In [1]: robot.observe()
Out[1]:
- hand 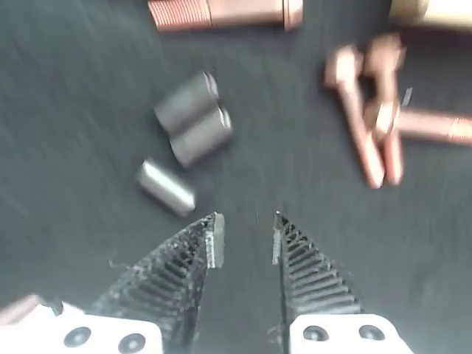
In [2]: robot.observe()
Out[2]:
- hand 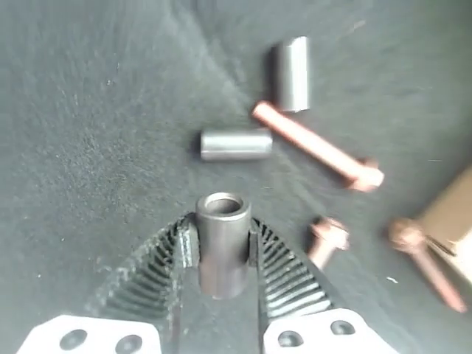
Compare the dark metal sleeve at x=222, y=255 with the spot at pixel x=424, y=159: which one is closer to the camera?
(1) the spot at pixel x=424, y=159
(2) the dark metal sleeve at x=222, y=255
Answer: (2) the dark metal sleeve at x=222, y=255
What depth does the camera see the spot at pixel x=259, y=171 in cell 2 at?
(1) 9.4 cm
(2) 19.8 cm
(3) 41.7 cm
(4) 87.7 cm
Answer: (2) 19.8 cm
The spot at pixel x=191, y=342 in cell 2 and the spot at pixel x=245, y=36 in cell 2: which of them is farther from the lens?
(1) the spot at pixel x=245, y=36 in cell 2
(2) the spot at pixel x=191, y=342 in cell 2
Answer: (2) the spot at pixel x=191, y=342 in cell 2
